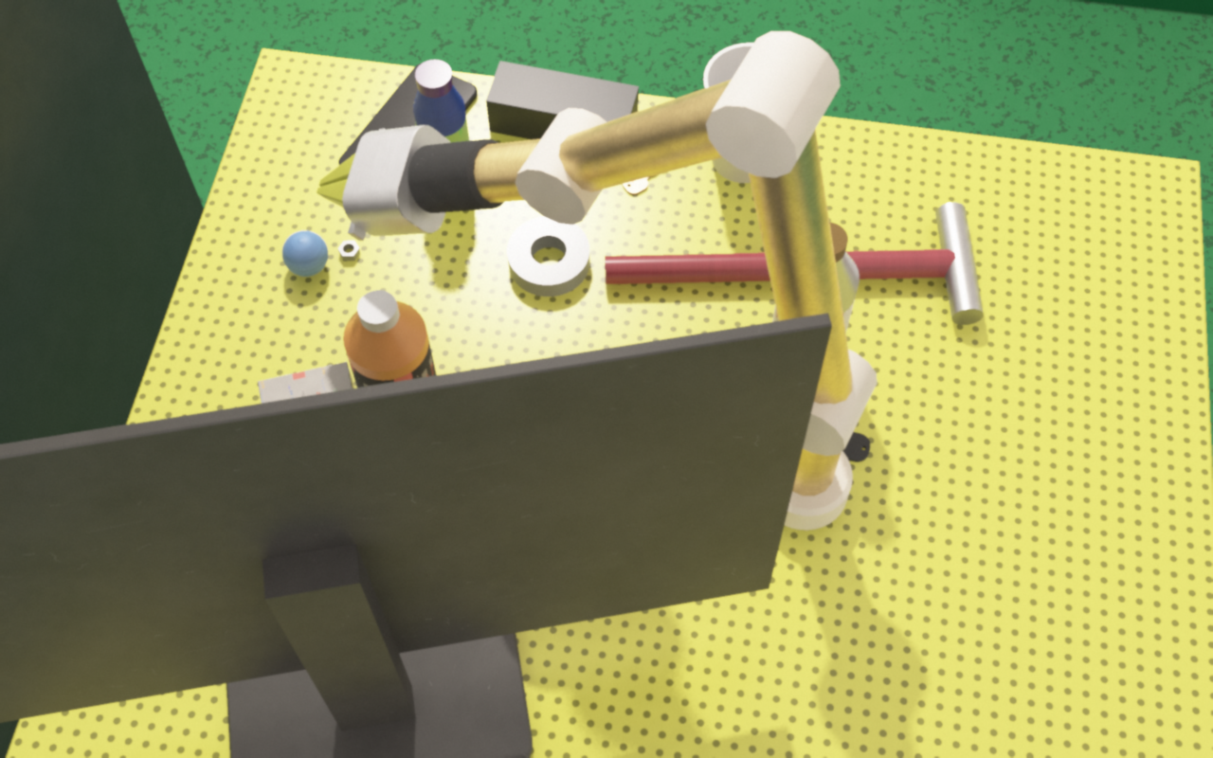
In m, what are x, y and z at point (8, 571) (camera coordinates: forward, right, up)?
(0.824, -0.333, -0.107)

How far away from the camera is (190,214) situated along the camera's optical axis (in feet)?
5.498

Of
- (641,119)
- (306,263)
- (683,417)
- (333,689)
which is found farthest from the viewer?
(306,263)

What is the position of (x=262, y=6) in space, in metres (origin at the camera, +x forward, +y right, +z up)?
(2.517, -0.586, 0.635)

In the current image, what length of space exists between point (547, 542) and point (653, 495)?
8.0 centimetres

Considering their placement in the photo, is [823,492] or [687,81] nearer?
[823,492]

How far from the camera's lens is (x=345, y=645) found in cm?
94.0

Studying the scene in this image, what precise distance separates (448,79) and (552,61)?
125.7 centimetres

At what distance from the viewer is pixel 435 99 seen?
1.238m

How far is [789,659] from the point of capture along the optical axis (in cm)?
112.3

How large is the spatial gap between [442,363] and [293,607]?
1.350 feet

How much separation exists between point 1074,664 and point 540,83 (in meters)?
0.676

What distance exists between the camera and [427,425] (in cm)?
76.4

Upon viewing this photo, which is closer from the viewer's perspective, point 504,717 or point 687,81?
point 504,717

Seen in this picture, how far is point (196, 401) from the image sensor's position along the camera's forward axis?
1.237 m

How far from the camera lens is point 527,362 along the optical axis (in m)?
0.740

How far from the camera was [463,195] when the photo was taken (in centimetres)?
106.2
